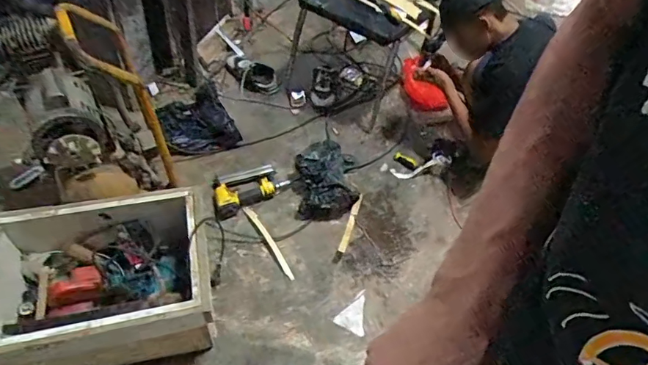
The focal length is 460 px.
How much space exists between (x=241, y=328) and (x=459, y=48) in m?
1.165

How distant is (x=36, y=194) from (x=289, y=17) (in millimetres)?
1412

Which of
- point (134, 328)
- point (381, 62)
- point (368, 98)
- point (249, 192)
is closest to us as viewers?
point (134, 328)

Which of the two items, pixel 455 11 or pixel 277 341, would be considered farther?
pixel 455 11

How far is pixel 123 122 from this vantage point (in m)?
1.486

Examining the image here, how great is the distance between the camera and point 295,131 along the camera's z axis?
1861 mm

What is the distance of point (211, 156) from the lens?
173.9 centimetres

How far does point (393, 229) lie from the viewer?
5.205ft

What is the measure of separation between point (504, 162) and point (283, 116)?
1634mm

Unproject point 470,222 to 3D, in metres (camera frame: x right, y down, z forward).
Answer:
(0.109, 0.030, 0.345)

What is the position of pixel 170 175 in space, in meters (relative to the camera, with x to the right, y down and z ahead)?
(-0.536, -0.026, 1.622)

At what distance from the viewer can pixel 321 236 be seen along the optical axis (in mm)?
1556

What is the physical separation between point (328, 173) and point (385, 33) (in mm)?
534

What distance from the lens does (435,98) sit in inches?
79.15

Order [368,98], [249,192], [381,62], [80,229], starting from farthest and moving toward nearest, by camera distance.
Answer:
[381,62] → [368,98] → [249,192] → [80,229]

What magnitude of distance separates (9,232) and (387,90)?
151.2cm

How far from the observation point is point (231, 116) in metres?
1.870

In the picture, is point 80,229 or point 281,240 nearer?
point 80,229

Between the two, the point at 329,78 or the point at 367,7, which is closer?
the point at 367,7

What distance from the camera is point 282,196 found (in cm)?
163.8

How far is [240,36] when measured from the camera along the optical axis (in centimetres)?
233.0

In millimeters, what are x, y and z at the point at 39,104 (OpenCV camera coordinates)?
(-691, -189, 1127)

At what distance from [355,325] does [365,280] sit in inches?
5.83
